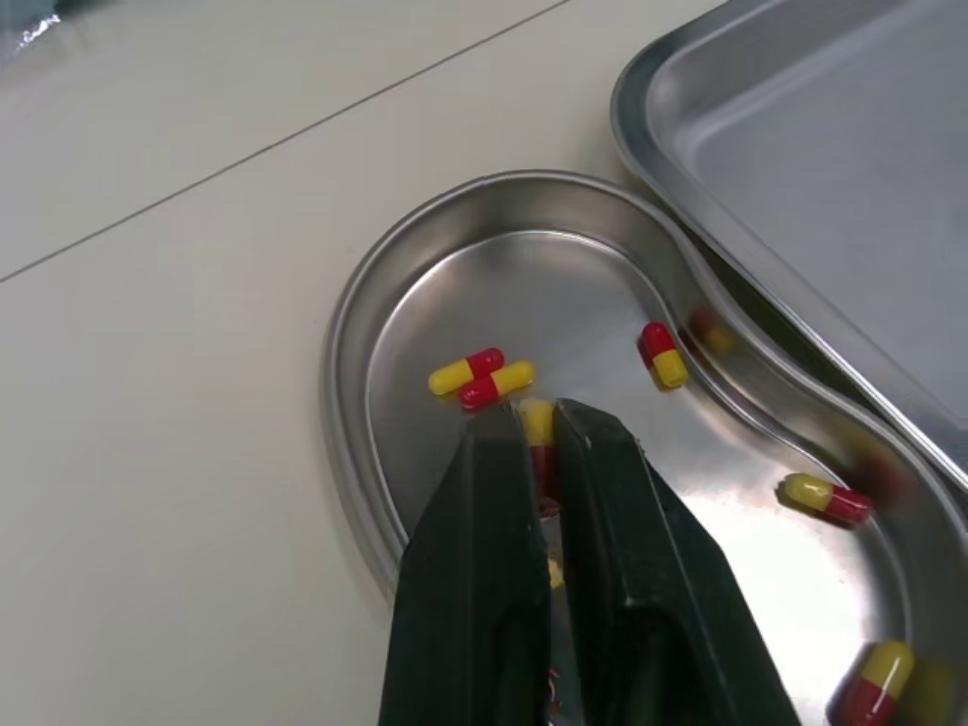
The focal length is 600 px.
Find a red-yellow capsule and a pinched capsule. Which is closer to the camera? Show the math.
Red-yellow capsule: at (871, 696), depth: about 12.4 cm
Pinched capsule: at (462, 371), depth: about 16.9 cm
Comparison: 12.4 < 16.9
Closer to the camera: red-yellow capsule
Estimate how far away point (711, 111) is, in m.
0.209
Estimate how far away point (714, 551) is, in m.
0.066
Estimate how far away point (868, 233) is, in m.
0.187
